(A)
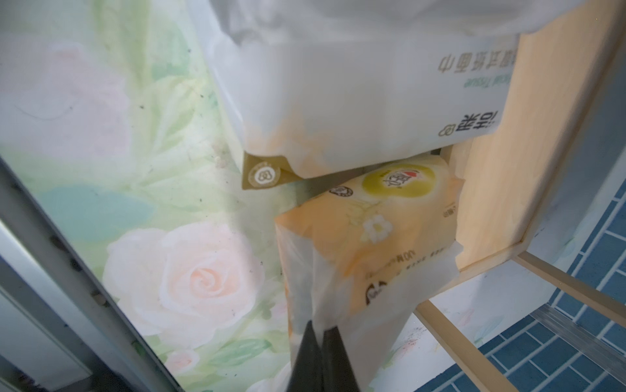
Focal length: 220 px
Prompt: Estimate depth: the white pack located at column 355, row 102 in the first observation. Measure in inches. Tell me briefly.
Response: Somewhere near 3.1 in.

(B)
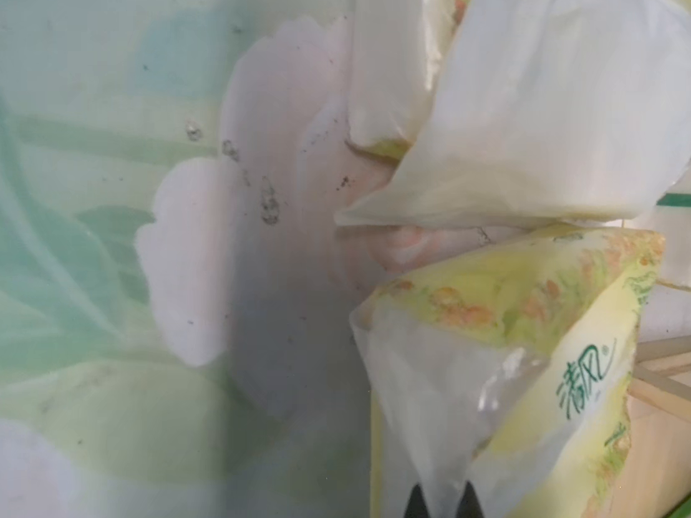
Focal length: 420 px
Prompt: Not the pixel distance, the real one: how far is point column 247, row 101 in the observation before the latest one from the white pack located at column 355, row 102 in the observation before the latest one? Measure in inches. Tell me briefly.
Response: Roughly 1.5 in in a straight line.

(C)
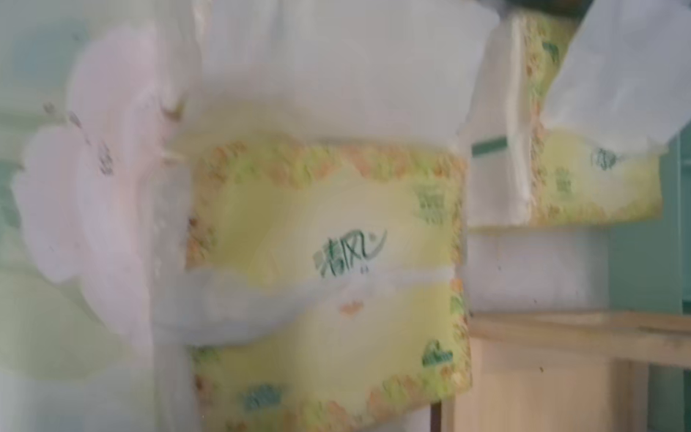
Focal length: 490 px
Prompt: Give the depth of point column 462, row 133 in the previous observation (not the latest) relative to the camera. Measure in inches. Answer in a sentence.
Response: Point column 462, row 133 in the previous observation (not the latest) sits about 3.4 in away.

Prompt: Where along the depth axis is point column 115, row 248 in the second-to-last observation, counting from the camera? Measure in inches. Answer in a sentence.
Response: The camera is 4.3 in from point column 115, row 248 in the second-to-last observation.

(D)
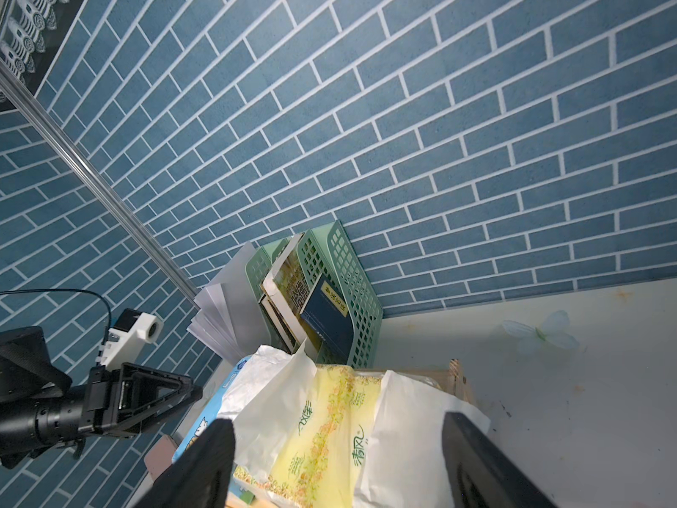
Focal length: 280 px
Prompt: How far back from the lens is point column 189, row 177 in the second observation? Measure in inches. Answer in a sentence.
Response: I'd say 4.4 in.

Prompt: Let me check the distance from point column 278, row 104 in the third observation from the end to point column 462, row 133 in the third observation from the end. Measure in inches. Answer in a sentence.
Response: They're about 2.1 in apart.

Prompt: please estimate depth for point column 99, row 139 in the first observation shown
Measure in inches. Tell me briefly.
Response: Roughly 3.8 in from the viewpoint.

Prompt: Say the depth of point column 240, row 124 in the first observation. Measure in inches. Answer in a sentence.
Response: That's 2.7 in.

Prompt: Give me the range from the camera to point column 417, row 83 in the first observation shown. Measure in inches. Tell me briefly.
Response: Around 3.2 in.

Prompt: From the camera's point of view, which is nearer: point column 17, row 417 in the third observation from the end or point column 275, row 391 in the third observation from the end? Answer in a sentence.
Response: I'd say point column 17, row 417 in the third observation from the end.

